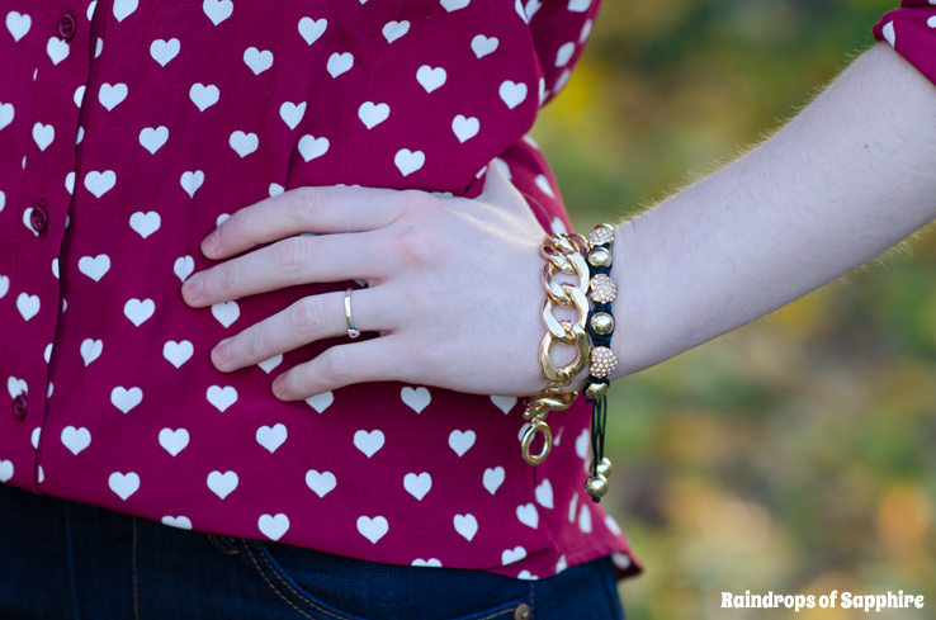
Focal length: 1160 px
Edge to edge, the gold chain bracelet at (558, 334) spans 1.8 cm.
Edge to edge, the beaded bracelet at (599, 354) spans 1.1 cm.
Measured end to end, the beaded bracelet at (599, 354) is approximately 12.2 cm.
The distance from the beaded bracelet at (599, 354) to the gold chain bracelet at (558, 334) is 2.0 cm.
